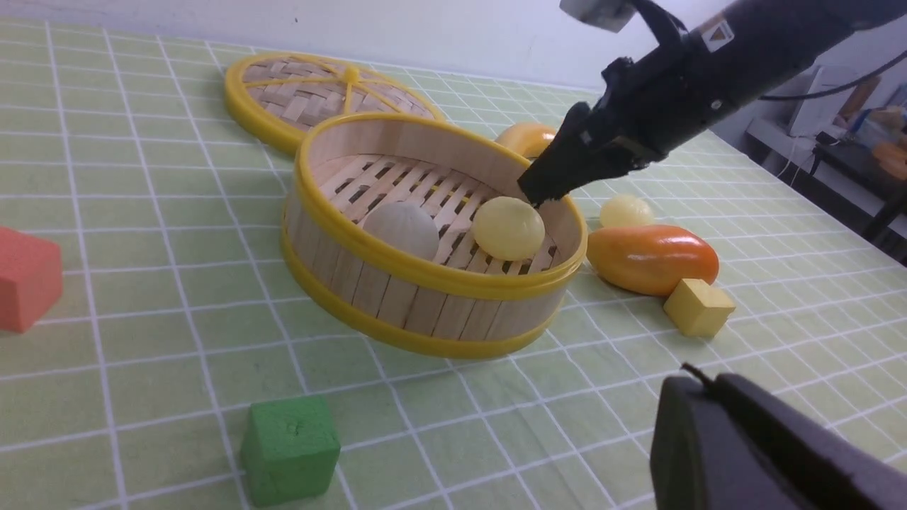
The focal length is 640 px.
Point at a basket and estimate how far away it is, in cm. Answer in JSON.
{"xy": [464, 305], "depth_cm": 38.4}
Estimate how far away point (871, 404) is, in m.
0.539
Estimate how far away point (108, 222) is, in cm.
40.5
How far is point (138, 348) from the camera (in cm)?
33.4
